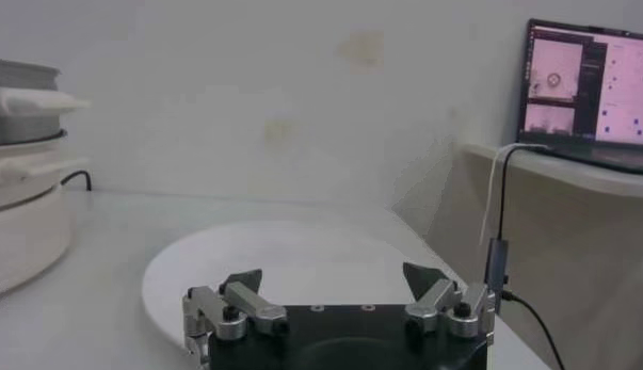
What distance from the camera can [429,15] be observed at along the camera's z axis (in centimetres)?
69.9

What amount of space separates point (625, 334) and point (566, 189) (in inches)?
17.77

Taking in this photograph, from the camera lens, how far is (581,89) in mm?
747

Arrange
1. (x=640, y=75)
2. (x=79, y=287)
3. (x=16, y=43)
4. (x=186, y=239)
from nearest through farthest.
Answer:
(x=79, y=287) → (x=186, y=239) → (x=16, y=43) → (x=640, y=75)

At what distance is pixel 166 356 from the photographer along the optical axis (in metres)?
0.28

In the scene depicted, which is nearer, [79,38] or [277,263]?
[277,263]

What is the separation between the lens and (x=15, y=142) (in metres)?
0.33

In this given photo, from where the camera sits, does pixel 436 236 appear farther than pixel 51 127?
Yes

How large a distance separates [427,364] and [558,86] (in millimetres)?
813

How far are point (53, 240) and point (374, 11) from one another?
2.099 feet

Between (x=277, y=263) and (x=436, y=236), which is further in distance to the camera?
(x=436, y=236)

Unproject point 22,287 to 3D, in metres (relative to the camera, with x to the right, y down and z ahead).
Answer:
(-0.312, 0.107, 0.358)

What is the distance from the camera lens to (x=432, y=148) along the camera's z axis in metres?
0.76

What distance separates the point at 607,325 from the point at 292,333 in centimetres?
107.3

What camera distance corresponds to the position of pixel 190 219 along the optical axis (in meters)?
0.59

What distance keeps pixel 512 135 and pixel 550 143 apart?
0.244ft

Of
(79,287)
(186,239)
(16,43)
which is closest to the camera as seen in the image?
(79,287)

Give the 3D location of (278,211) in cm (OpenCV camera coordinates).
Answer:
(-8.1, 5.1, 67.0)

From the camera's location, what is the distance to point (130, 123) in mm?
667

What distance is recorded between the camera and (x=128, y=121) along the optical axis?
0.67m

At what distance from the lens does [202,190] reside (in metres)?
0.71

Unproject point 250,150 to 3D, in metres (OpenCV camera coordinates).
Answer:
(-0.143, -0.068, 0.706)

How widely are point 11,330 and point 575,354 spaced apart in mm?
1128
